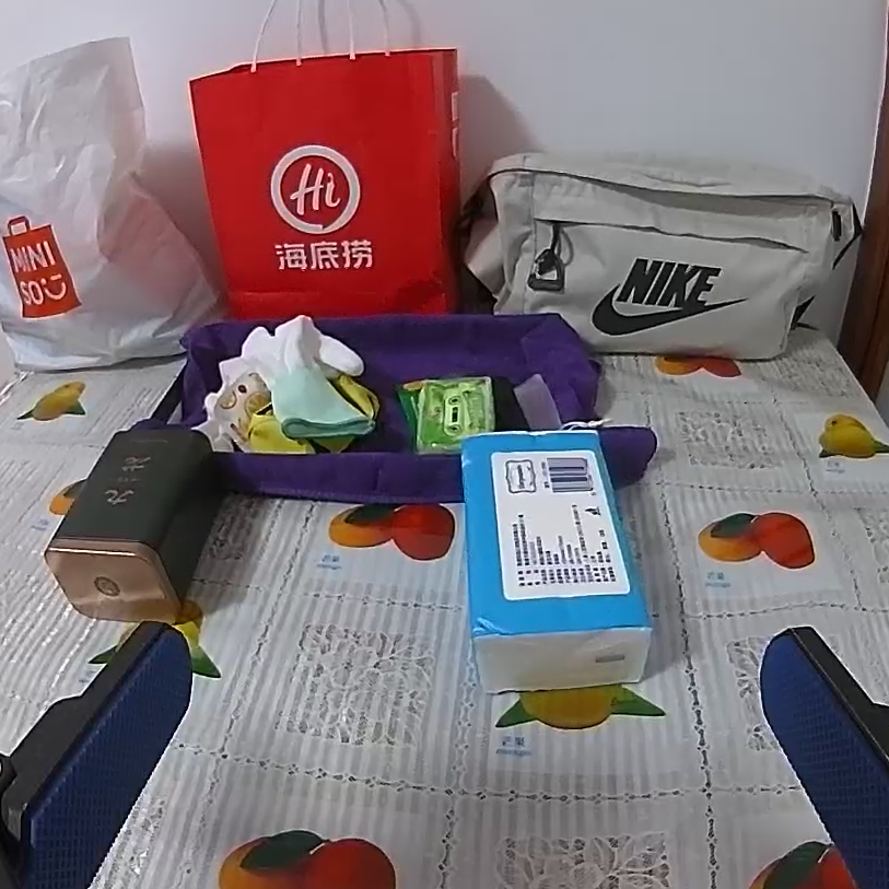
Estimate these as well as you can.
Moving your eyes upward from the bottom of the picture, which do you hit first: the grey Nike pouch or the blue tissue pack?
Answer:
the blue tissue pack
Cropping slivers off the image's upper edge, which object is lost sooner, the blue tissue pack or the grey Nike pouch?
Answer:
the grey Nike pouch
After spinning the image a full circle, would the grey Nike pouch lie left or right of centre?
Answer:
right
